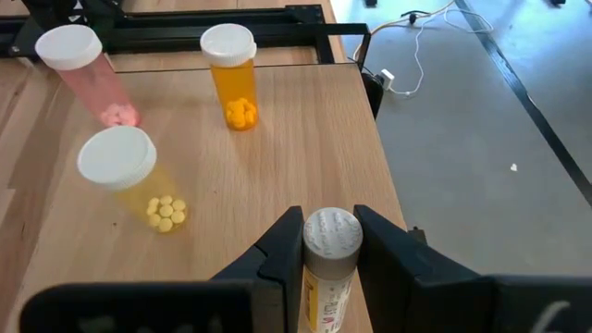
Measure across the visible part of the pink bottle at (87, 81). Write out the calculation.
Actual span ≈ 2.4 cm
Opposite edges: (75, 93), (108, 62)
Span in the image = √((108 - 75)² + (93 - 62)²) = 45 px
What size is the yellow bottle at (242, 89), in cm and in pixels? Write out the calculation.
Actual span ≈ 6.3 cm
Opposite edges: (221, 24), (254, 125)
Span in the image = √((254 - 221)² + (125 - 24)²) = 106 px
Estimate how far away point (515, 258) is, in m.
1.179
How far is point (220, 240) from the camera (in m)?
0.159
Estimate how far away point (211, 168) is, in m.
0.181
